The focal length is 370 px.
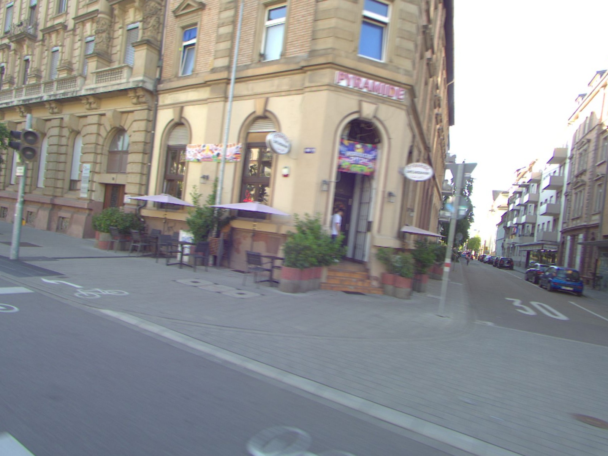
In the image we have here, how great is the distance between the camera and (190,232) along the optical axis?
12.3 metres

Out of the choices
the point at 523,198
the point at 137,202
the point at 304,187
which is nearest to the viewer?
the point at 304,187

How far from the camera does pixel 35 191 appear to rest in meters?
20.4

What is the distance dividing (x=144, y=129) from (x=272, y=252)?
7.93 m

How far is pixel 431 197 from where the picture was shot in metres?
26.1

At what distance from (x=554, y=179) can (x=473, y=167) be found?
36184 millimetres

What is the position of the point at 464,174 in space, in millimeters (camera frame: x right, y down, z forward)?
(3932, -1260, 9247)

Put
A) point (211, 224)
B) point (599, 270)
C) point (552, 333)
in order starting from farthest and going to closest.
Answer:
point (599, 270)
point (211, 224)
point (552, 333)

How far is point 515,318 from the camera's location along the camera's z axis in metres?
10.7

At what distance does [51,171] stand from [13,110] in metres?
5.49

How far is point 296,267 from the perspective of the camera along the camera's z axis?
9411mm

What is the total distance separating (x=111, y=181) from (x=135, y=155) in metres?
2.14

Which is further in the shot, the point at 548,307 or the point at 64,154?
the point at 64,154

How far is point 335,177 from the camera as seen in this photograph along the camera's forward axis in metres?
11.1

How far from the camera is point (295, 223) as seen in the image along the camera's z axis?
11.2m

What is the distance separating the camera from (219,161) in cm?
1304

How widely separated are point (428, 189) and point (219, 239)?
14810mm

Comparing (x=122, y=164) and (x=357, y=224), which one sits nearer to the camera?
(x=357, y=224)

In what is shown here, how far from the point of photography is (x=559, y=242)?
121 feet

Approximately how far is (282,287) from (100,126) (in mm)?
13120

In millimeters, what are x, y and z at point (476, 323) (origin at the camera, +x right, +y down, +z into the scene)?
(4181, 2251, 9079)

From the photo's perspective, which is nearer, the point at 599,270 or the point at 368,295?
the point at 368,295

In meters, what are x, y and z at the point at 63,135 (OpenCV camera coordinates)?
(-12.07, -4.48, 18.85)
